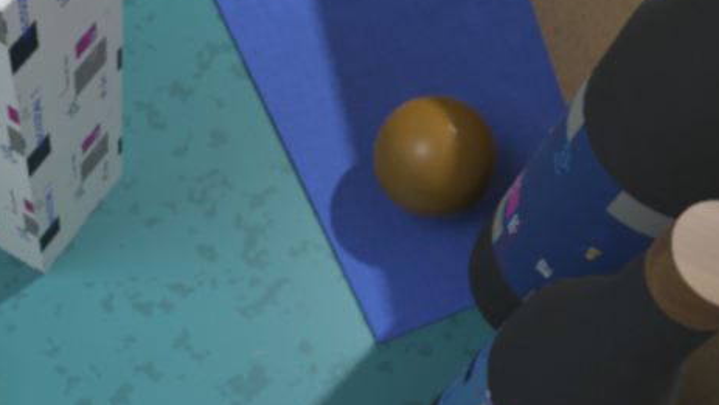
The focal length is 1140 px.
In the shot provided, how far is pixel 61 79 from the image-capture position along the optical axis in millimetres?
388

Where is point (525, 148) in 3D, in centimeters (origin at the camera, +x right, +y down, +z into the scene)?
(8.3, -2.7, 56.7)

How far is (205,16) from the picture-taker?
567mm

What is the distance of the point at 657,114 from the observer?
356 millimetres

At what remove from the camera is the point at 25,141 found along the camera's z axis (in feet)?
1.276

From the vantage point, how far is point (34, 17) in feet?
1.117

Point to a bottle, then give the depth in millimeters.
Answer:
[592, 365], 339 millimeters

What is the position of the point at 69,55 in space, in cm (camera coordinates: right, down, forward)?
(-9.7, -4.9, 38.2)

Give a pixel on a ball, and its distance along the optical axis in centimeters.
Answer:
[435, 157], 49.3 centimeters

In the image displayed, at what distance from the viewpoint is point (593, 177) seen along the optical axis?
0.398 metres

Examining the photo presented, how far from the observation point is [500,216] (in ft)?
1.604

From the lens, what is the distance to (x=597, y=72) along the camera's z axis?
1.293 feet
